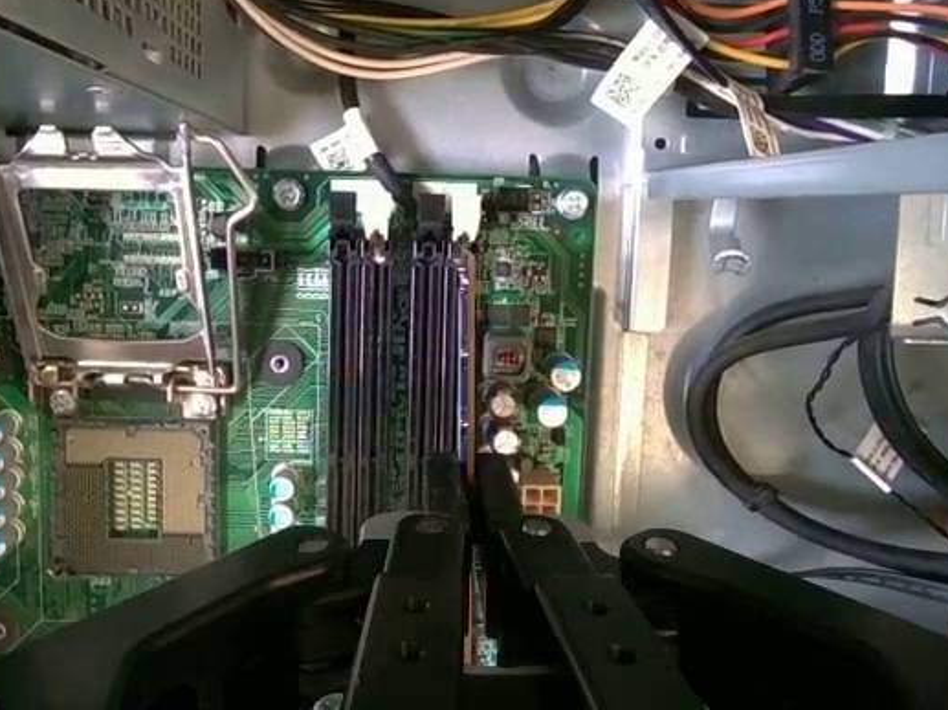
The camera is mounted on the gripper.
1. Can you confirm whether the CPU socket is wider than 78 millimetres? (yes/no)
no
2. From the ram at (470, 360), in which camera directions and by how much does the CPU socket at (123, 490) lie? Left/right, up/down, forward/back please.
left 89 millimetres; down 36 millimetres; forward 17 millimetres
